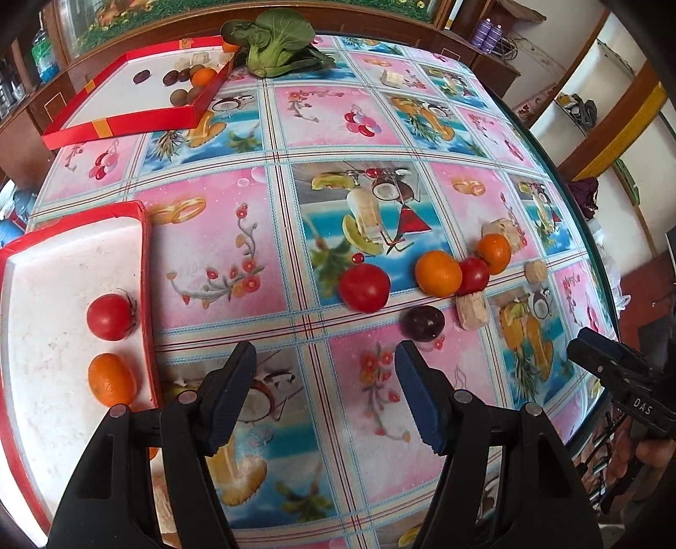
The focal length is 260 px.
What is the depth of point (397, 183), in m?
0.222
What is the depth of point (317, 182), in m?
0.207
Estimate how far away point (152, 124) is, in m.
0.196
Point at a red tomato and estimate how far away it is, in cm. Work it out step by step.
Pixel: (364, 283)
Endpoints: (340, 278), (388, 296)
Span in pixels = sqrt((388 - 340)^2 + (296 - 278)^2) = 51 px
Physical span ≈ 3.2 cm
Depth = focal length * physical span / span in pixels = 260 * 3.2 / 51 = 16.3 cm
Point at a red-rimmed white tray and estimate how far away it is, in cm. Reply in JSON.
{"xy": [111, 241], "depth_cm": 15.6}
